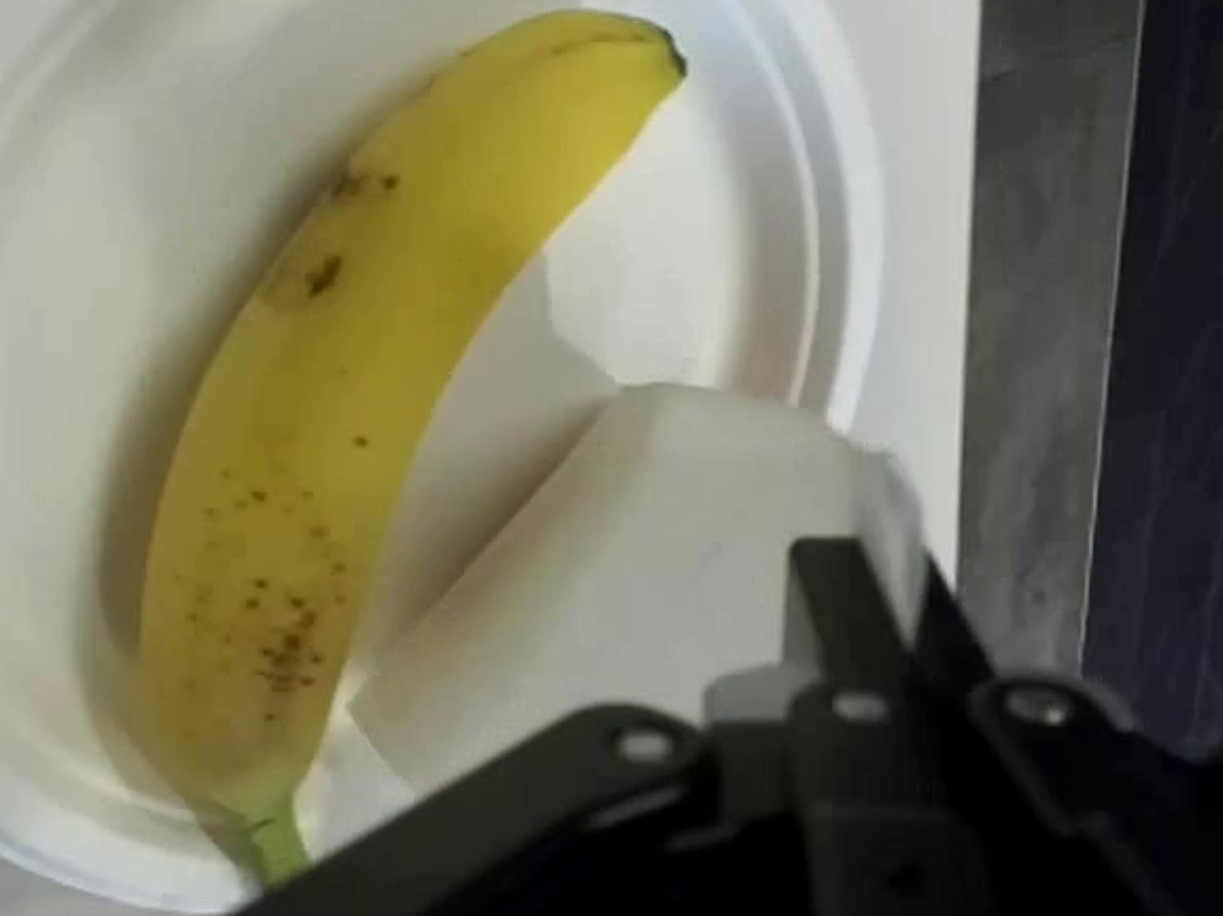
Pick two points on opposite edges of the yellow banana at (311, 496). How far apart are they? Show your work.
True size ≈ 15.9 cm
Edge pixels: (170, 791), (543, 14)
Size in the image = sqrt((543 - 170)^2 + (791 - 14)^2) = 862 px
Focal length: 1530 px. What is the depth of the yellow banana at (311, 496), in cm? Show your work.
Depth = focal length * true size / size in the image = 1530 * 15.9 / 862 = 28.2 cm
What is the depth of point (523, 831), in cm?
10.8
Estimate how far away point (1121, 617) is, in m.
2.108
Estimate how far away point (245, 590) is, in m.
0.267
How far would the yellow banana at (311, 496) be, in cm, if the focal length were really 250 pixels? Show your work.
Depth = focal length * true size / size in the image = 250 * 15.9 / 862 = 4.6 cm
